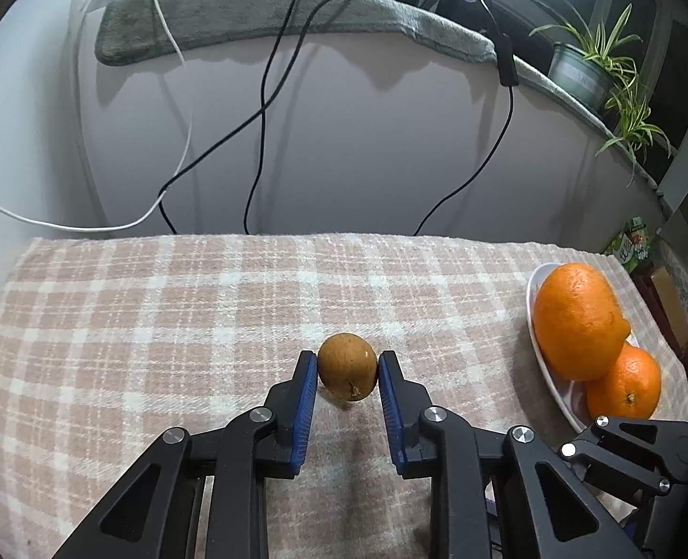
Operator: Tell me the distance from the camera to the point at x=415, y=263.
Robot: 0.216 meters
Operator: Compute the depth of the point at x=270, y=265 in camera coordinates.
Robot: 0.181 meters
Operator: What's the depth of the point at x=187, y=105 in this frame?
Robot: 0.237 meters
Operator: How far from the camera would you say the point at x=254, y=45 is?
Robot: 0.206 meters
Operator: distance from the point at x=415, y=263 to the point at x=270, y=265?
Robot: 0.106 meters
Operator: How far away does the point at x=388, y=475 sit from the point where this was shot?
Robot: 0.115 meters
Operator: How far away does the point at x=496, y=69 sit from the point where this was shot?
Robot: 0.250 meters
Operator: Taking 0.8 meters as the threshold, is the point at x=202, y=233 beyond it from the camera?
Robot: no
